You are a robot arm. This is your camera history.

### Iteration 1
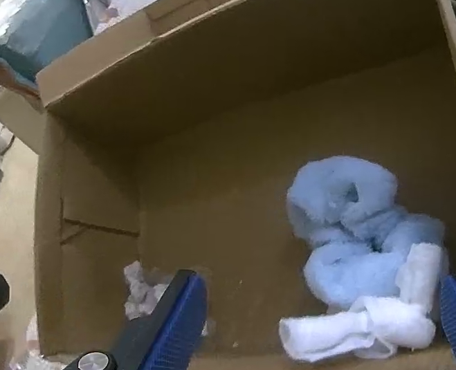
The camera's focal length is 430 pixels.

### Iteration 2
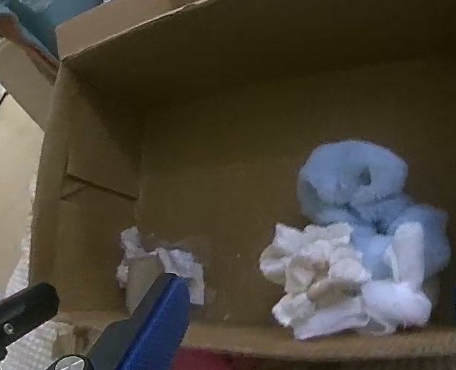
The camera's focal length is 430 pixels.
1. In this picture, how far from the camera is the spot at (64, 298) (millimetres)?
278 millimetres
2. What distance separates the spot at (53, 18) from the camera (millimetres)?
600 millimetres
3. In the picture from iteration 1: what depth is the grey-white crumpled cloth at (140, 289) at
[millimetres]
299 millimetres
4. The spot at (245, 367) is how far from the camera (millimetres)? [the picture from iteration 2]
244 millimetres
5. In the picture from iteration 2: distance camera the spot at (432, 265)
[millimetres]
189 millimetres
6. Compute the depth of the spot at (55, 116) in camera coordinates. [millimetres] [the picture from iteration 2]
290 millimetres
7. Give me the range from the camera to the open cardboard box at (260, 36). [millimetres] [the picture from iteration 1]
232 millimetres
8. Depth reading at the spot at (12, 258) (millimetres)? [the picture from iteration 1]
1752 millimetres
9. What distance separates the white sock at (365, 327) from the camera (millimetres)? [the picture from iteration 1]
173 millimetres
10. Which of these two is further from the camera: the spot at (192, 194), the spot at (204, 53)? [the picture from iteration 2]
the spot at (192, 194)
